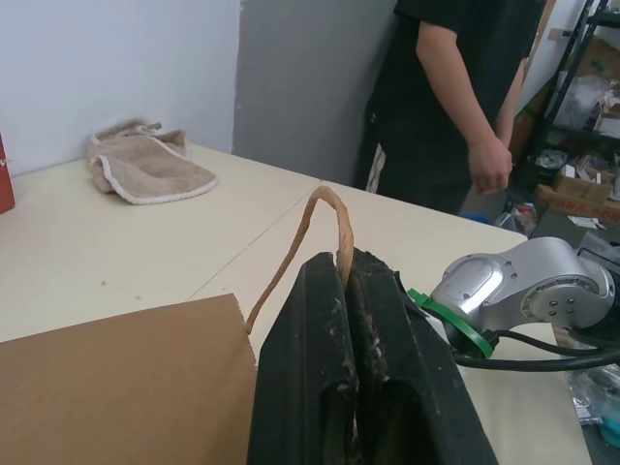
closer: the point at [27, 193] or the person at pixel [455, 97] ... point at [27, 193]
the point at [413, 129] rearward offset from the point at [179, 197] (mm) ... 316
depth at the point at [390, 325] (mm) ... 63
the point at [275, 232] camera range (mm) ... 544
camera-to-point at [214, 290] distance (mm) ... 425
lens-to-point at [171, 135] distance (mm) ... 725
